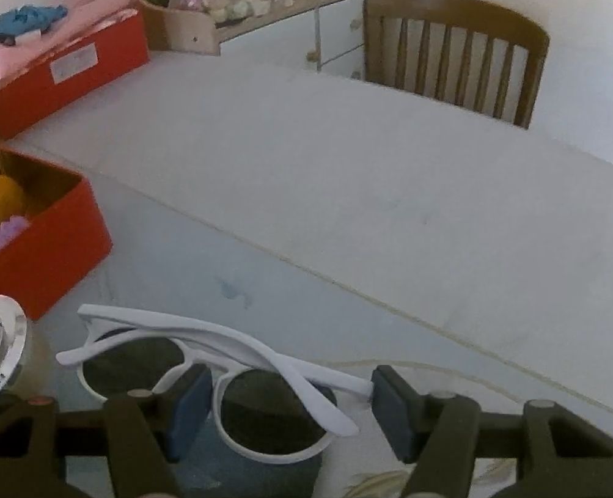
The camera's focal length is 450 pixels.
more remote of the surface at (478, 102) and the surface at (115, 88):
the surface at (478, 102)
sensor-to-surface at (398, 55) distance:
105.1 cm
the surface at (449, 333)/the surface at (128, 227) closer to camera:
the surface at (449, 333)
